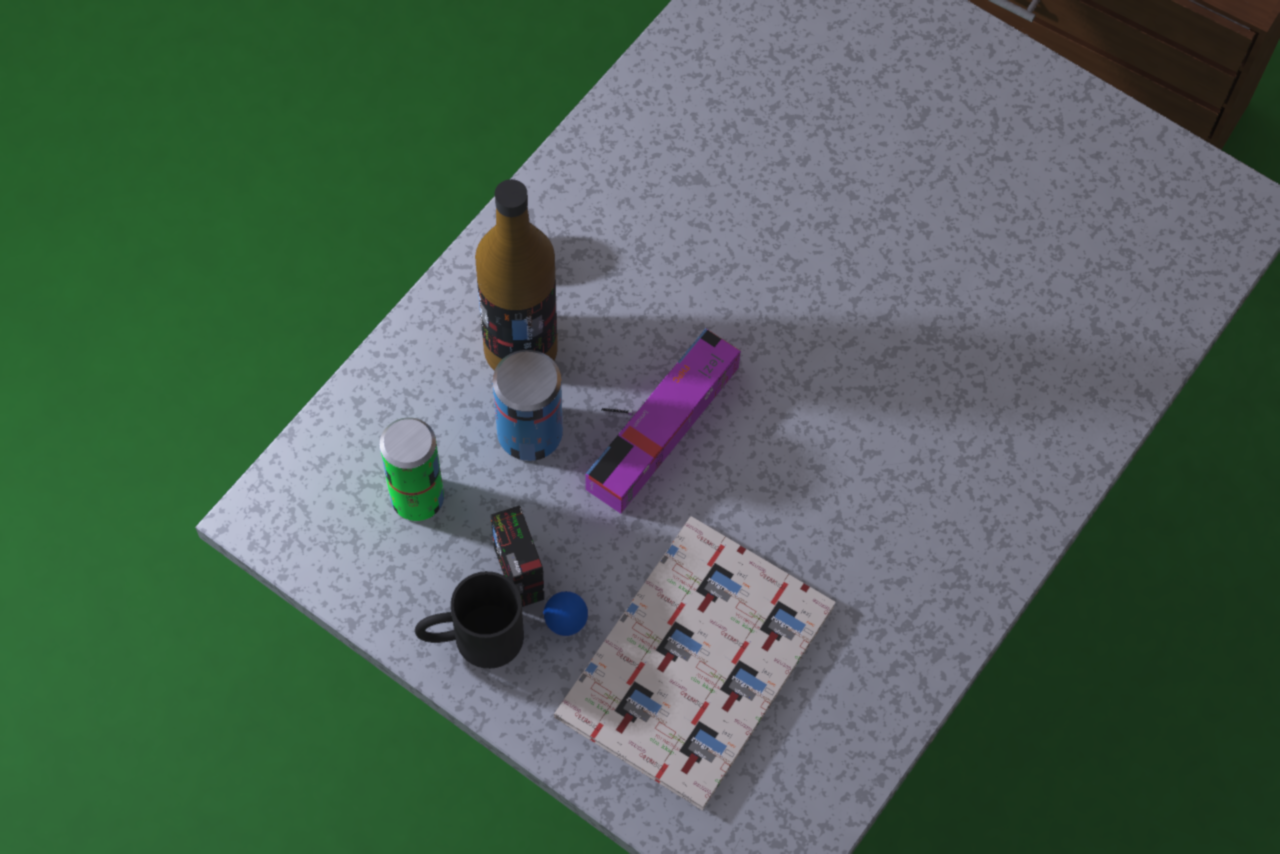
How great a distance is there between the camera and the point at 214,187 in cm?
309.5

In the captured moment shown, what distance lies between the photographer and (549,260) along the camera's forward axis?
211.6 centimetres

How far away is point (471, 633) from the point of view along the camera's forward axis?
2.069m

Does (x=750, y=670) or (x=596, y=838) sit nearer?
(x=750, y=670)

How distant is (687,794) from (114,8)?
1684 millimetres

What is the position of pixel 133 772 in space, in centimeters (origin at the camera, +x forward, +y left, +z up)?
(273.3, 61.9, -42.2)

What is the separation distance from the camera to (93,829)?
8.863 ft

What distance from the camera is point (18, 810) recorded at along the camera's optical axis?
2.710 m

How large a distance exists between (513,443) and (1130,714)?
1001 mm

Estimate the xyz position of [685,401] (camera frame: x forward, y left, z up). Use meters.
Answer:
(2.228, -0.045, 0.025)

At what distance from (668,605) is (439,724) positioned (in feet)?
2.274

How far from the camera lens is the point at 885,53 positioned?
246.2 cm

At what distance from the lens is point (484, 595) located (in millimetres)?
2143

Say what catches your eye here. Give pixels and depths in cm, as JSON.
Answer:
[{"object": "book", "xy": [695, 662], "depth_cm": 213.7}, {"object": "bottle", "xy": [516, 280], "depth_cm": 210.2}]

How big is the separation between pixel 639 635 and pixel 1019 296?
21.72 inches

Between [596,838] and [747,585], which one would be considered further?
[596,838]

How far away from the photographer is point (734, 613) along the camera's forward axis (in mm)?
2160

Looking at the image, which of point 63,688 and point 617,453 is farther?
point 63,688
